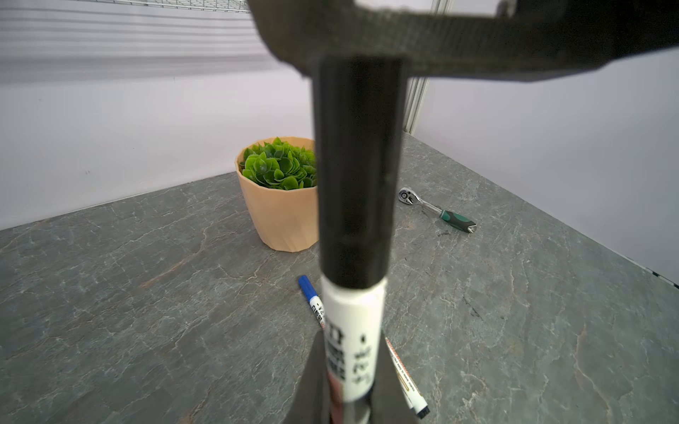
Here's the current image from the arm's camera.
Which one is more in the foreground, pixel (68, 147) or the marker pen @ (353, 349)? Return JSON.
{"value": "marker pen @ (353, 349)"}
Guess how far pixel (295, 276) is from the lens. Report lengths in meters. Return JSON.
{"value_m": 0.335}
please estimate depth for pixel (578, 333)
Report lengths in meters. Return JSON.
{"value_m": 0.320}
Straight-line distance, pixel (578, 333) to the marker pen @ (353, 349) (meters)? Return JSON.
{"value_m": 0.428}
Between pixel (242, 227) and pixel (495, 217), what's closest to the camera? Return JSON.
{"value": "pixel (242, 227)"}
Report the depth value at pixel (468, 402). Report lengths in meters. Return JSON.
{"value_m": 0.250}
